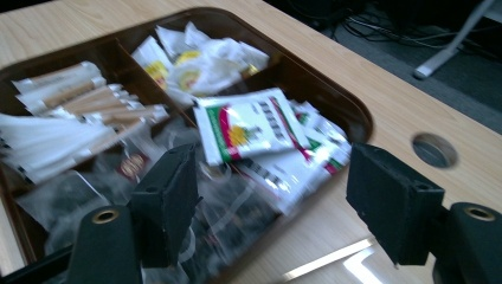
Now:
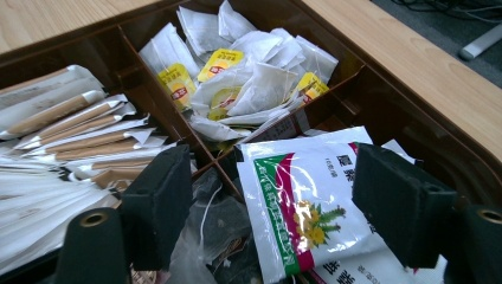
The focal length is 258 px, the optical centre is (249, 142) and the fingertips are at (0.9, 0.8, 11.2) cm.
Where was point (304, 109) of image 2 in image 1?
[244, 82]
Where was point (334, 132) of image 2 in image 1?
[258, 91]
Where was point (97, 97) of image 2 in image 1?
[101, 82]
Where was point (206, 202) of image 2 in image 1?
[175, 130]
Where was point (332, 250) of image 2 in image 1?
[251, 147]
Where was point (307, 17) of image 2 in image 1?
[249, 32]
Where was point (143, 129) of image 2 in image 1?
[134, 101]
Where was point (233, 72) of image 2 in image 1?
[194, 62]
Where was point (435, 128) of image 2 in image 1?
[333, 93]
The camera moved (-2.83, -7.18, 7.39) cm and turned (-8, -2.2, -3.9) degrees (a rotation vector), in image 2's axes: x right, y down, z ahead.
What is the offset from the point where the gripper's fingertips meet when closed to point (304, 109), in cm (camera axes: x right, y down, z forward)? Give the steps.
Match in image 1: (244, 82)
Lens distortion: small
Without the rotation = (244, 82) rotated by (8, 2.2, 3.9) degrees = (259, 43)
Parallax in y = 43 - 109 = -66 px
Pixels from centre = 43 - 142 = -99 px
Depth = (focal length * move down - pixels from centre * move ahead) / parallax = (258 * (-7.18) - (-99) * 7.39) / (-66) = (-1852.44 - (-731.61)) / (-66) = -1120.83 / (-66) = 17.0 cm
Right of the camera = (x - centre x) * depth / focal length = (304 - 249) * 17.0 / 258 = 3.6 cm
Down from the camera = (y - centre y) * depth / focal length = (109 - 142) * 17.0 / 258 = -2.2 cm
Offset = (right, down, depth) - fingertips = (3.6, -2.2, 17.0) - (0.9, 0.8, 11.2) = (2.7, -3.0, 5.8) cm
Would closing now pinch that exact spot? no
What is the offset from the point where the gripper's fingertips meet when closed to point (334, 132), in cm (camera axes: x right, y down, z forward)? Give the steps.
Match in image 1: (258, 91)
Lens distortion: small
Without the rotation = (258, 91) rotated by (8, 2.2, 3.9) degrees = (273, 53)
Parallax in y = 53 - 132 = -79 px
Pixels from centre = 53 - 142 = -89 px
Depth = (focal length * move down - pixels from centre * move ahead) / parallax = (258 * (-7.18) - (-89) * 7.39) / (-79) = (-1852.44 - (-657.71)) / (-79) = -1194.73 / (-79) = 15.1 cm
Right of the camera = (x - centre x) * depth / focal length = (334 - 249) * 15.1 / 258 = 5.0 cm
Down from the camera = (y - centre y) * depth / focal length = (132 - 142) * 15.1 / 258 = -0.6 cm
Offset = (right, down, depth) - fingertips = (5.0, -0.6, 15.1) - (0.9, 0.8, 11.2) = (4.1, -1.4, 3.9) cm
Would closing now pinch that exact spot? no
